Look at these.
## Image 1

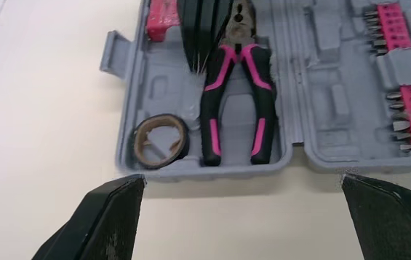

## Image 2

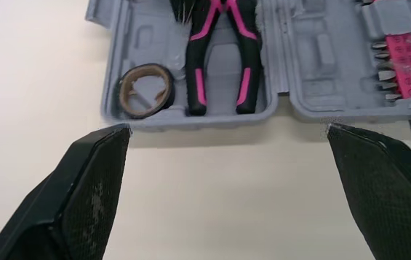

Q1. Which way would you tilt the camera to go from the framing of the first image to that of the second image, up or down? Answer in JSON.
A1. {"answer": "down"}

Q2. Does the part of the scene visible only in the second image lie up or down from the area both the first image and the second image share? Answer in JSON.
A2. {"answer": "down"}

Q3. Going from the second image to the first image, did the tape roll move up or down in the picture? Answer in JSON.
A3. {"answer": "down"}

